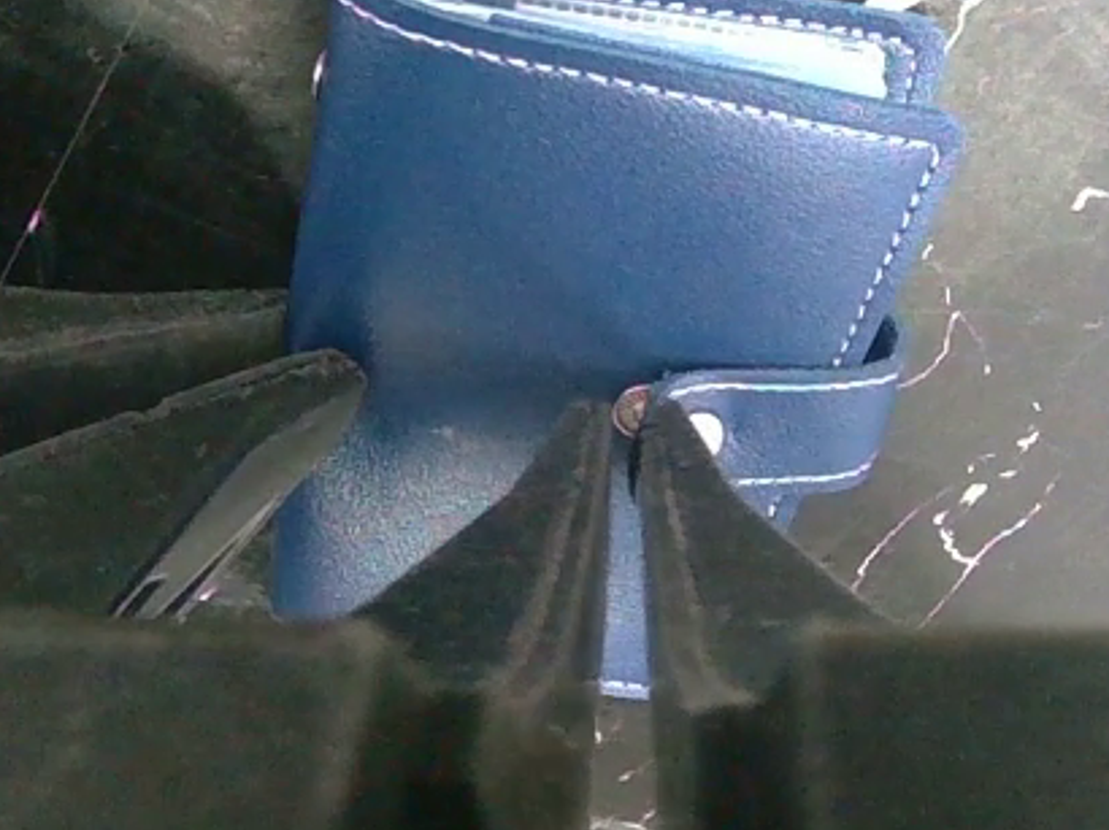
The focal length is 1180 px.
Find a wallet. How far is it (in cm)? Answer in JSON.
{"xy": [631, 166], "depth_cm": 13.7}
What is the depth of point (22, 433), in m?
0.13
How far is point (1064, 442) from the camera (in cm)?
19.9
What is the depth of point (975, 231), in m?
0.17
